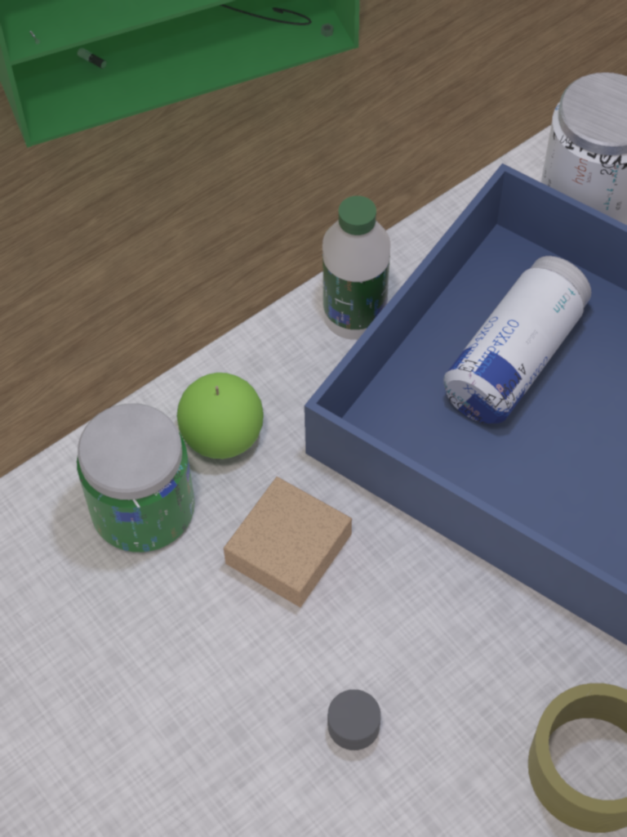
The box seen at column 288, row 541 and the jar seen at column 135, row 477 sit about 133 mm from each other.
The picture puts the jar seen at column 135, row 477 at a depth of 1084 mm.
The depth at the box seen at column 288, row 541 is 1134 mm.
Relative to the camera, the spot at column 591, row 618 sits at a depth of 1120 mm.
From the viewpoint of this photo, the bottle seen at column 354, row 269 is 1184 mm away.
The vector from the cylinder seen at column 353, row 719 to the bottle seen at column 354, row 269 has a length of 359 mm.
